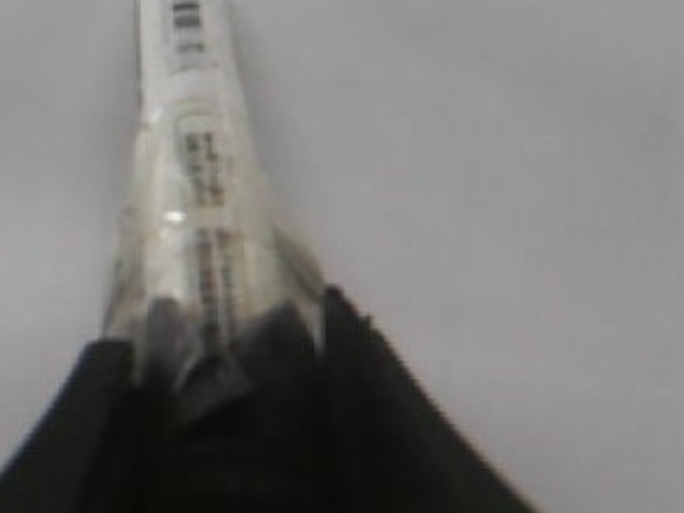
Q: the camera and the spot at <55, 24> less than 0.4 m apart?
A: Yes.
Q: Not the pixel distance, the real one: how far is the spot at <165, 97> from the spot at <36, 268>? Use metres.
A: About 0.080 m.
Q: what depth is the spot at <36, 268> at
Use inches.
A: About 9.0 in.
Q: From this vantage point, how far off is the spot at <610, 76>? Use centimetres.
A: About 19.2 cm.
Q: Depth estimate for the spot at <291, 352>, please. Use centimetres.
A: About 11.2 cm.
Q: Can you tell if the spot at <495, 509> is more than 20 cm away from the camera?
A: No.
